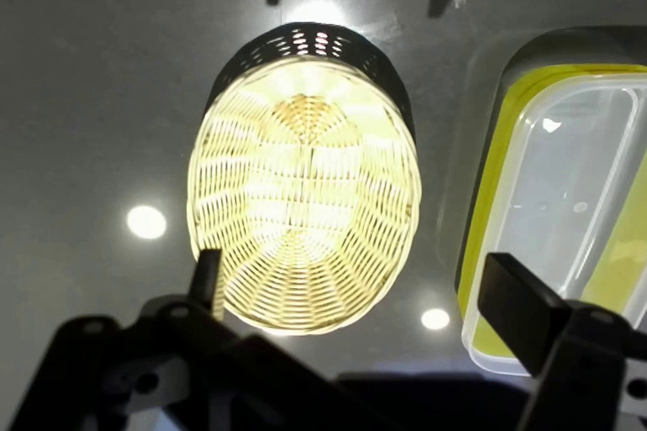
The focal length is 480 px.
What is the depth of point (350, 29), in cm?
32.6
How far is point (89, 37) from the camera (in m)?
0.350
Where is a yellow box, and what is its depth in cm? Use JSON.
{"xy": [573, 212], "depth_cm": 37.2}
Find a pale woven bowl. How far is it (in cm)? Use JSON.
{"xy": [298, 198], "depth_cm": 39.6}
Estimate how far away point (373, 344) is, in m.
0.483
